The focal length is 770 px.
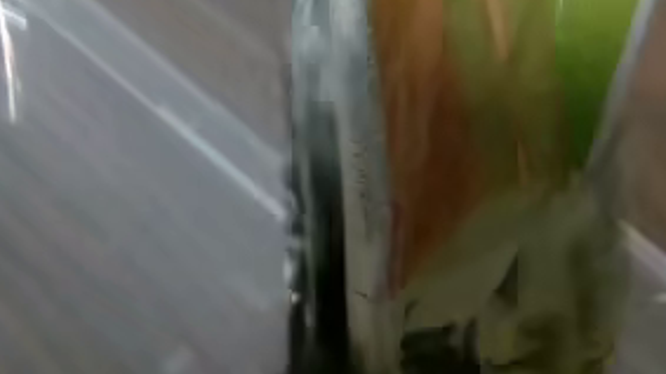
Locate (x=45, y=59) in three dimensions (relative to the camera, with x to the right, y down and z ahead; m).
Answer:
(-0.099, -0.044, 0.266)

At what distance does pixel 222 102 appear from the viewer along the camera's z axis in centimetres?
25.5

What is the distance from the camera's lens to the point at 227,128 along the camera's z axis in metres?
0.26

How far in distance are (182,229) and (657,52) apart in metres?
0.23

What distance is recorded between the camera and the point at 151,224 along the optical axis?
0.25 m

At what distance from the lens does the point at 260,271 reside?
9.99 inches

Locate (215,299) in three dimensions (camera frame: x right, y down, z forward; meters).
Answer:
(-0.036, 0.035, 0.247)

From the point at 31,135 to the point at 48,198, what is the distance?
2.3cm

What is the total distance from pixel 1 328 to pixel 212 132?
3.45 inches

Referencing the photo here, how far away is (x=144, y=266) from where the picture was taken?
24.6 centimetres

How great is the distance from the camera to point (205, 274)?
0.818 feet

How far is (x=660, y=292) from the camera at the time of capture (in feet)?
0.56

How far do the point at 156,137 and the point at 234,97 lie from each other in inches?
1.39

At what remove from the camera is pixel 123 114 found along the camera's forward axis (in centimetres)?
26.5

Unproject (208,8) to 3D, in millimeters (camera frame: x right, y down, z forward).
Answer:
(-35, -51, 217)

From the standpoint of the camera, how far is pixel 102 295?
0.786ft
